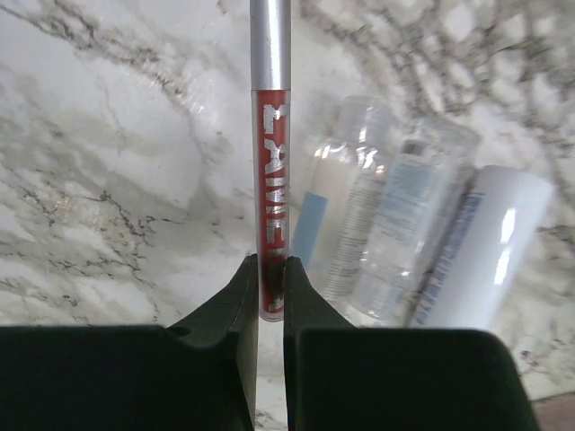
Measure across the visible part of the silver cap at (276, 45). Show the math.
Physical size ~ 1.3 cm
Opposite edges: (251, 45), (290, 45)
Apparent size = 290 - 251 = 39 px
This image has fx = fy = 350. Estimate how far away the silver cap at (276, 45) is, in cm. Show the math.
Distance from the camera = focal length * physical size / apparent size = 350 * 1.3 / 39 = 11.7 cm
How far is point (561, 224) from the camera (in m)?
0.275
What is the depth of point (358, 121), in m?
0.180
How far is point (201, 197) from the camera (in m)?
0.195
